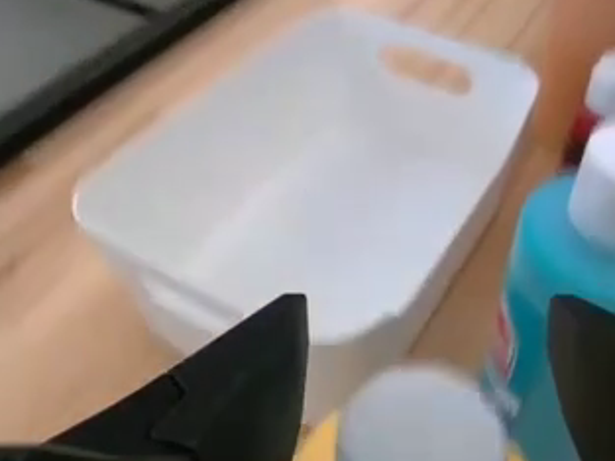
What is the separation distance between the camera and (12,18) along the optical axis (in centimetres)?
228.1

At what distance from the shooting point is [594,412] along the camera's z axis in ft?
0.280

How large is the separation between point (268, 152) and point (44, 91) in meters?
0.159

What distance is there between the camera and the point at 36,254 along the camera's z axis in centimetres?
35.1

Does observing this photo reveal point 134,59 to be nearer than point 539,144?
No

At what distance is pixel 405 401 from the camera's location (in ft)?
0.336

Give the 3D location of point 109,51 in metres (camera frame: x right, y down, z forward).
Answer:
(-0.137, -0.125, 0.458)

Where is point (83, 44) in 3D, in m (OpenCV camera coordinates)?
(-0.725, -0.612, 2.147)

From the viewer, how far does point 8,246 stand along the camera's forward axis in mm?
357

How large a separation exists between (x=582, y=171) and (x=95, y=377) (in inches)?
9.22

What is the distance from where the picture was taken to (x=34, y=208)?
0.376m

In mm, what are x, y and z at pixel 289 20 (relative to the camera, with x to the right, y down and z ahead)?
(-13, -169, 511)

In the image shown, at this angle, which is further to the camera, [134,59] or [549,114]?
[134,59]

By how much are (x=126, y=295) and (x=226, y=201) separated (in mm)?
74

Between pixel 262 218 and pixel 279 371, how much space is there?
27.3 centimetres

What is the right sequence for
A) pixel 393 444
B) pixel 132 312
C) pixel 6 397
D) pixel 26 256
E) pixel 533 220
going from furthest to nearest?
pixel 26 256
pixel 132 312
pixel 6 397
pixel 533 220
pixel 393 444

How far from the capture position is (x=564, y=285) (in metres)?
0.152

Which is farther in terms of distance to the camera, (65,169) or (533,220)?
(65,169)

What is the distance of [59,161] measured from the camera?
0.404m

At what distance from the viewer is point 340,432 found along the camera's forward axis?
0.102m

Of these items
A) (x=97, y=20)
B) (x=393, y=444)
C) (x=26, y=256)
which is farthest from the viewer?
(x=97, y=20)

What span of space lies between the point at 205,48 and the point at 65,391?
0.286m
